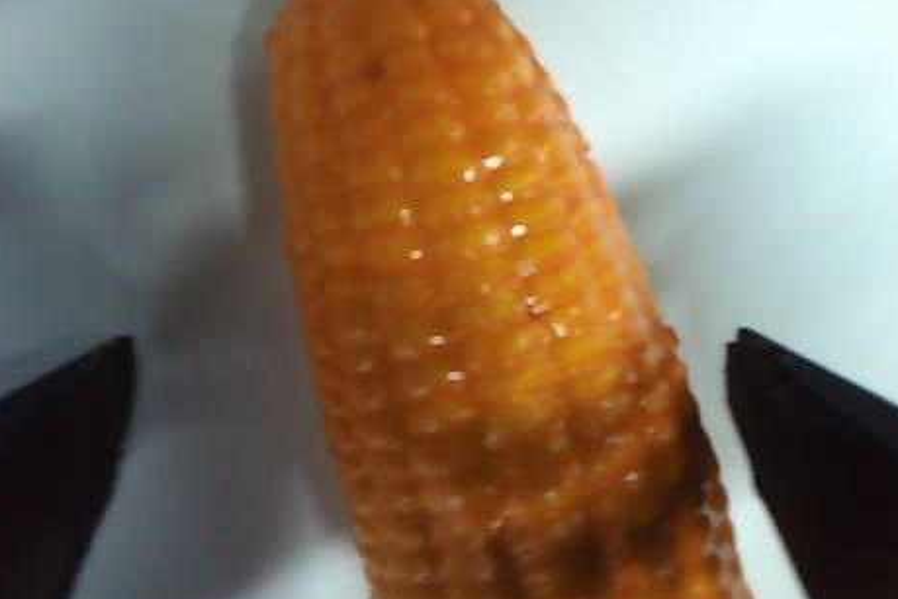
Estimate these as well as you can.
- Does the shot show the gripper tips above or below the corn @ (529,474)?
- above
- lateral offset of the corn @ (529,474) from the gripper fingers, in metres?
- right: 0.012 metres
